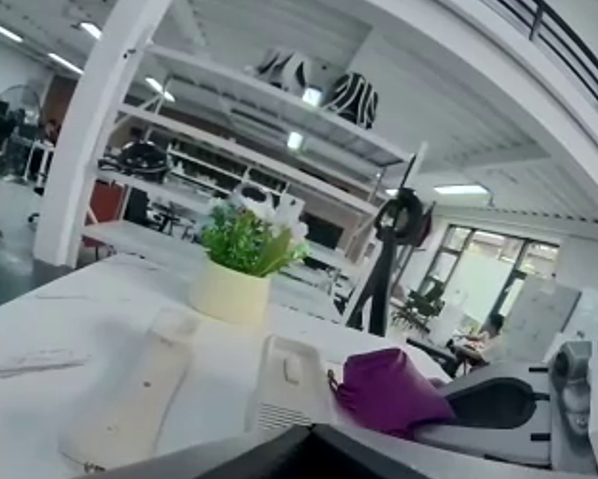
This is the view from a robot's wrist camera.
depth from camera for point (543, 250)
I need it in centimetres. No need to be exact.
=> About 356 centimetres.
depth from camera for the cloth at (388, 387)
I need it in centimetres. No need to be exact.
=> About 20 centimetres.
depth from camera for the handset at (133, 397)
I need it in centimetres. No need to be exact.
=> About 18 centimetres.
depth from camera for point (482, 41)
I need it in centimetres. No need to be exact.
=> About 158 centimetres.
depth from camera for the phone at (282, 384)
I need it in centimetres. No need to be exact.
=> About 21 centimetres.
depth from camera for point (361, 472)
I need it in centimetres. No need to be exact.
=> About 7 centimetres.
